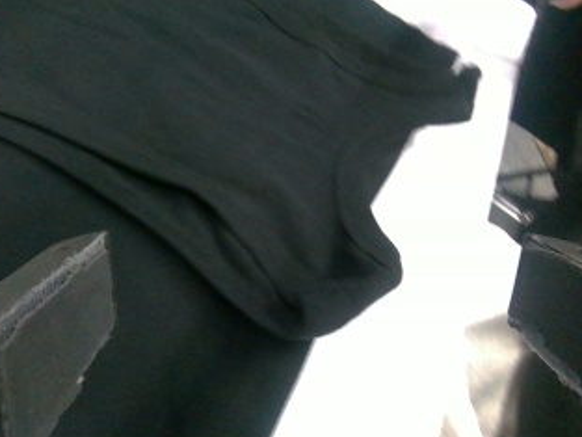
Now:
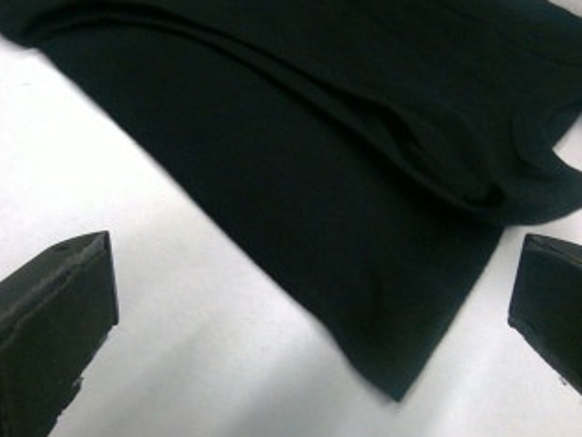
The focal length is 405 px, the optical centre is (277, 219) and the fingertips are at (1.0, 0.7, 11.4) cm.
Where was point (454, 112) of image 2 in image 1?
[273, 177]
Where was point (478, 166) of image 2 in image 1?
[296, 246]
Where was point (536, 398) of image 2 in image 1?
out of view
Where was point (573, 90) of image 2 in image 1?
[400, 126]
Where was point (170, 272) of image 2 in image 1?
out of view
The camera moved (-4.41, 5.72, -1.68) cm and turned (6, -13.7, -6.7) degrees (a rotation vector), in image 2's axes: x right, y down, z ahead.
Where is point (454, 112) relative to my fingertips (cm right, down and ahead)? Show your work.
In image 1: (273, 177)
Lens distortion: small
Without the rotation = (273, 177) rotated by (-6, 13.7, 6.7) degrees = (374, 225)
Shift in y = 225 - 112 = 113 px
Pixels from centre = 225 - 219 = 6 px
Depth = (focal length × move down - pixels from centre × move ahead) / shift = (405 × 5.72 - 6 × (-1.68)) / 113 = (2316.6 - (-10.08)) / 113 = 2326.68 / 113 = 20.6 cm
Right of the camera = (x - centre x) × depth / focal length = (454 - 277) × 20.6 / 405 = 9.0 cm
Down from the camera = (y - centre y) × depth / focal length = (112 - 219) × 20.6 / 405 = -5.4 cm
From the fingertips = (right, down, depth) - fingertips = (9.0, -5.4, 20.6) - (1.0, 0.7, 11.4) = (8.0, -6.1, 9.2) cm
Would closing now pinch that exact spot? no
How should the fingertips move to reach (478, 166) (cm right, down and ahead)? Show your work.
In image 1: (296, 246)
Lens distortion: small
Without the rotation = (296, 246) rotated by (-6, 13.7, 6.7) degrees = (391, 299)
Shift in y = 299 - 166 = 133 px
Pixels from centre = 299 - 219 = 80 px
Depth = (focal length × move down - pixels from centre × move ahead) / shift = (405 × 5.72 - 80 × (-1.68)) / 133 = (2316.6 - (-134.4)) / 133 = 2451 / 133 = 18.4 cm
Right of the camera = (x - centre x) × depth / focal length = (478 - 277) × 18.4 / 405 = 9.1 cm
Down from the camera = (y - centre y) × depth / focal length = (166 - 219) × 18.4 / 405 = -2.4 cm
From the fingertips = (right, down, depth) - fingertips = (9.1, -2.4, 18.4) - (1.0, 0.7, 11.4) = (8.1, -3.1, 7.0) cm
Would closing now pinch that exact spot? no
